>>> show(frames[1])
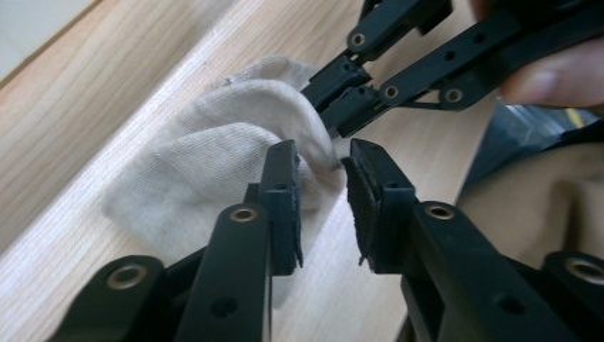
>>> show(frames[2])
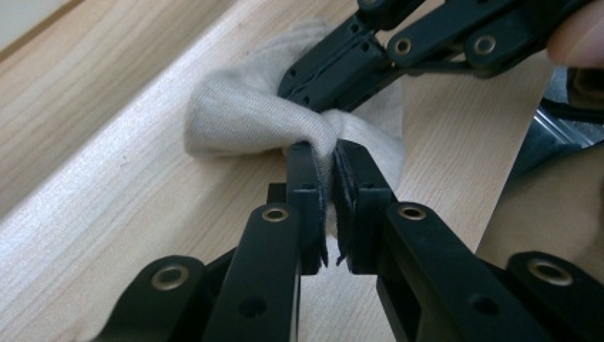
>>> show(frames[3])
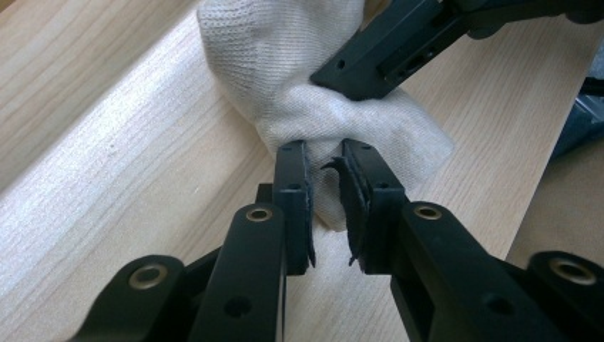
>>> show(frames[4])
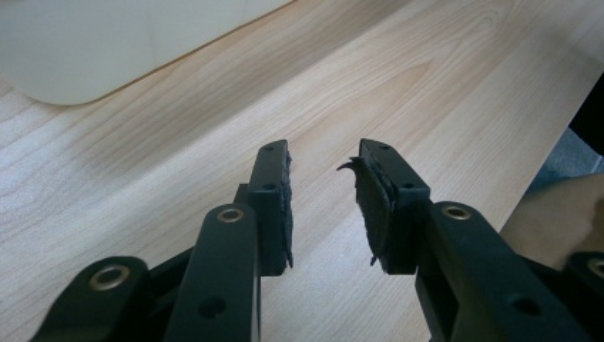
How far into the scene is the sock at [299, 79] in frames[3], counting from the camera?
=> about 10.2 cm
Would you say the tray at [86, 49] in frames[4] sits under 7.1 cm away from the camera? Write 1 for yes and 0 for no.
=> 0
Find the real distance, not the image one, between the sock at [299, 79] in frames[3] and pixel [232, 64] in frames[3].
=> about 2.2 cm
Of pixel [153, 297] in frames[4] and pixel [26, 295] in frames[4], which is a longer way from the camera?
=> pixel [26, 295] in frames[4]
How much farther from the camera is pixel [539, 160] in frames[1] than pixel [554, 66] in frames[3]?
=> 7.3 cm
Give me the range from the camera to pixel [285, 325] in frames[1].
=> about 14.4 cm
